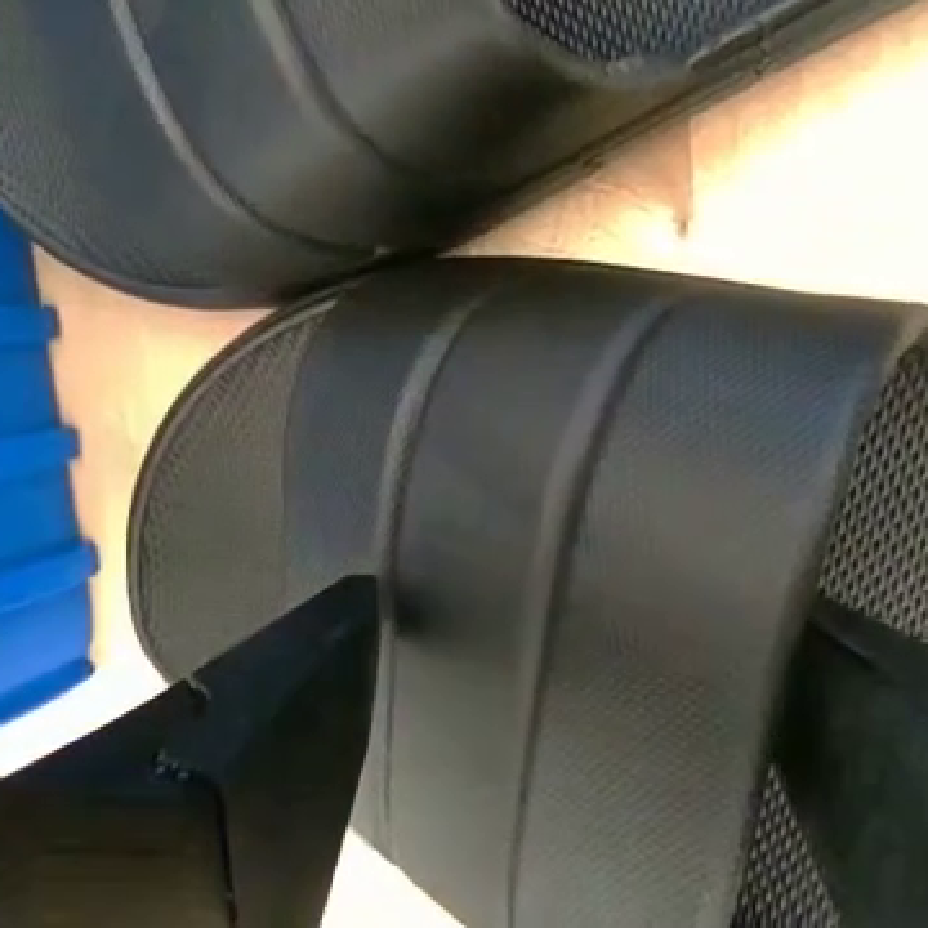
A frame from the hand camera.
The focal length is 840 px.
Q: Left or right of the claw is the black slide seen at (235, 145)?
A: left
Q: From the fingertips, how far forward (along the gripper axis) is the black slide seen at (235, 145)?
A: 0.025 m
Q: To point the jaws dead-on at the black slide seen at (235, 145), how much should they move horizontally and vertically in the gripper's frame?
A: left by 0.041 m; up by 0.059 m
